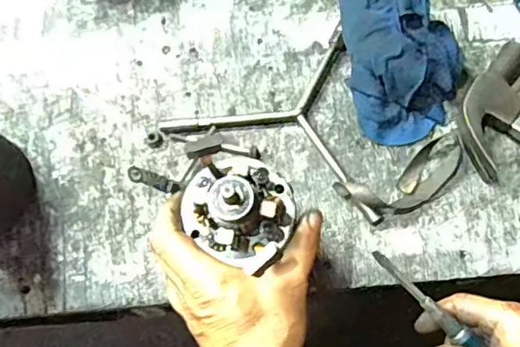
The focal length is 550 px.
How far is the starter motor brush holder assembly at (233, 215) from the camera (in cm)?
37.1
